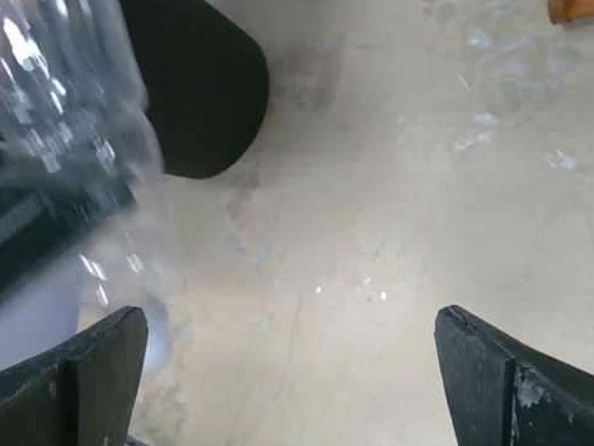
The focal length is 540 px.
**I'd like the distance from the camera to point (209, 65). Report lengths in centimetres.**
Roughly 53.1 centimetres.

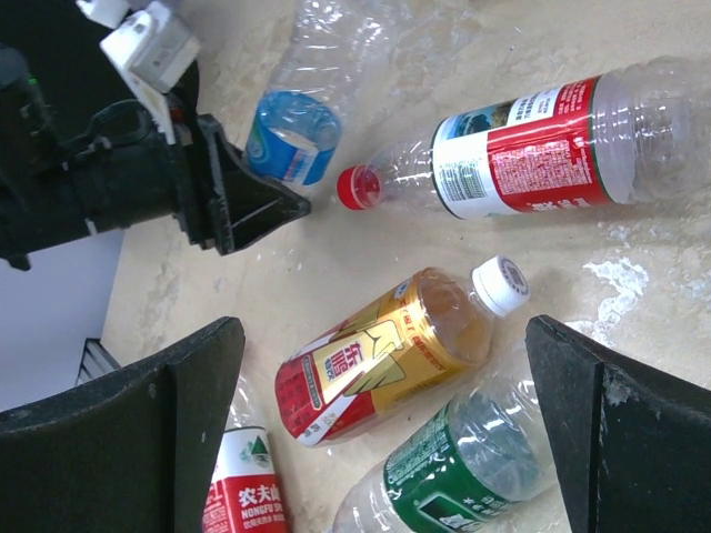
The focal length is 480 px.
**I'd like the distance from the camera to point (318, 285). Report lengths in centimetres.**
Roughly 42.5 centimetres.

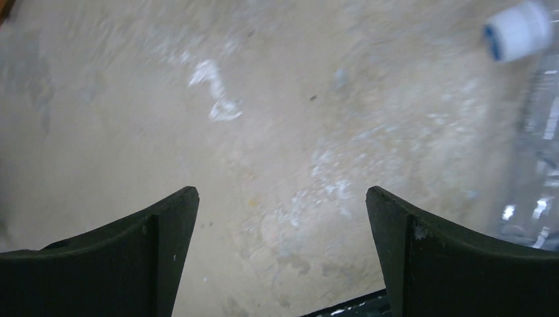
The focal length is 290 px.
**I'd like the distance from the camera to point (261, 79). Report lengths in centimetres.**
Roughly 25.4 centimetres.

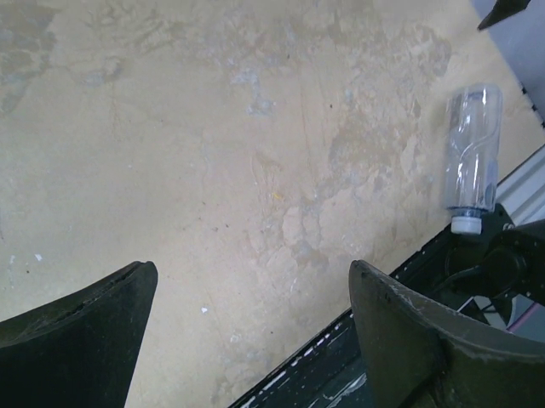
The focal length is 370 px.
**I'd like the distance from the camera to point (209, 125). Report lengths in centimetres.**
Roughly 39.5 centimetres.

